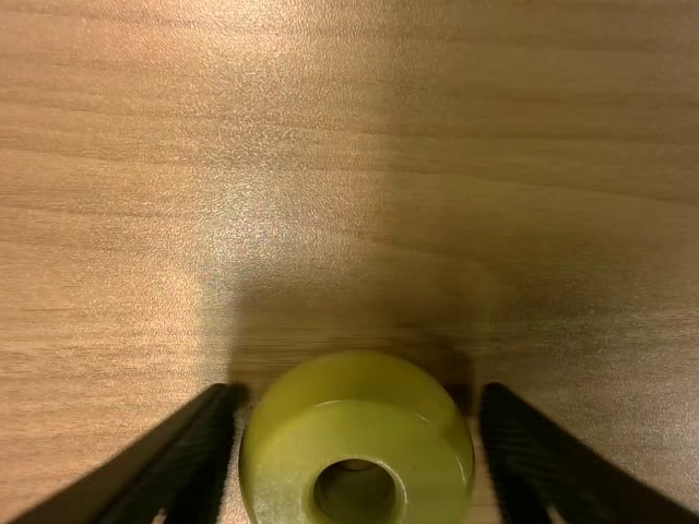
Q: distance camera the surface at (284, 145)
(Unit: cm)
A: 8.6 cm
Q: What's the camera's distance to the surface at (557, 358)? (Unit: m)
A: 0.095 m
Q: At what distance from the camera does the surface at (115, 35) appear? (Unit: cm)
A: 8.2 cm
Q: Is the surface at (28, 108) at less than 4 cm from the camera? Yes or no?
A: No
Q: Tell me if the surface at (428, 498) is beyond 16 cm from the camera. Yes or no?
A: No
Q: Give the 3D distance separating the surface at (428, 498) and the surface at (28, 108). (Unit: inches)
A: 4.3 in
